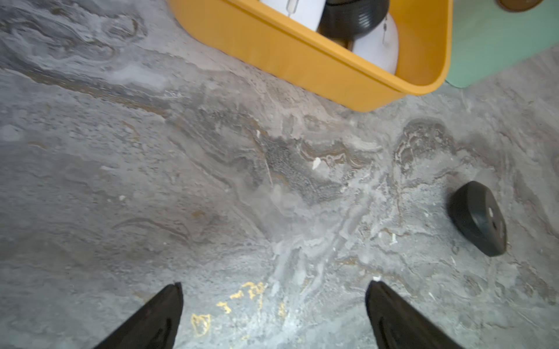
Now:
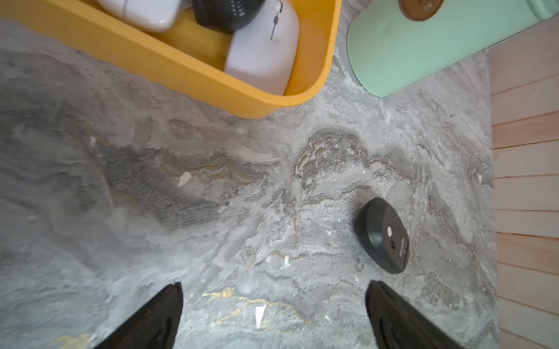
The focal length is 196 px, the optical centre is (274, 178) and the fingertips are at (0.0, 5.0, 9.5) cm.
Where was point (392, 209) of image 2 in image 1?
[490, 192]
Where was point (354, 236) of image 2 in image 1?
[448, 219]
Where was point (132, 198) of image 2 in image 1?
[284, 178]
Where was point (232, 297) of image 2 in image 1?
[355, 265]
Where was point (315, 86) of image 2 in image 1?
[442, 74]
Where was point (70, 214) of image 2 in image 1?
[248, 189]
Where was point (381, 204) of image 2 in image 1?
[479, 186]
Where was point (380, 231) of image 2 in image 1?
[482, 211]
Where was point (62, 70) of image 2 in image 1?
[238, 81]
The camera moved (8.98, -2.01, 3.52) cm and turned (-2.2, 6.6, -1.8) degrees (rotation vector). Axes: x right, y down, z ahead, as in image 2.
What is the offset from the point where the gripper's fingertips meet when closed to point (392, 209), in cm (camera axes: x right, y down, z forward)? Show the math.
In image 1: (490, 192)
Lens distortion: small
Without the rotation = (490, 192) rotated by (2.2, -6.6, 1.8) degrees = (445, 189)
Parallax in x = 445 - 392 = 53 px
Pixels from centre = 445 - 274 = 171 px
Depth = (focal length × move right - pixels from centre × move ahead) / parallax = (196 × 8.98 - 171 × 3.52) / 53 = (1760.08 - 601.92) / 53 = 1158.16 / 53 = 21.9 cm
Right of the camera ≈ 13.2 cm
Down from the camera ≈ 3.3 cm
Offset = (right, down, depth) - fingertips = (13.2, 3.3, 21.9) - (0.0, 5.0, 9.5) = (13.2, -1.7, 12.4) cm
Would the fingertips close on that exact spot? no
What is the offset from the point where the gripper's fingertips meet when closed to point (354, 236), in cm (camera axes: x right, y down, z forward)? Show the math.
In image 1: (448, 219)
Lens distortion: small
Without the rotation = (448, 219) rotated by (2.2, -6.6, 1.8) degrees = (409, 213)
Parallax in x = 409 - 354 = 55 px
Pixels from centre = 409 - 274 = 135 px
Depth = (focal length × move right - pixels from centre × move ahead) / parallax = (196 × 8.98 - 135 × 3.52) / 55 = (1760.08 - 475.2) / 55 = 1284.88 / 55 = 23.4 cm
Right of the camera ≈ 9.5 cm
Down from the camera ≈ 6.4 cm
Offset = (right, down, depth) - fingertips = (9.5, 6.4, 23.4) - (0.0, 5.0, 9.5) = (9.5, 1.4, 13.9) cm
Would the fingertips close on that exact spot? no
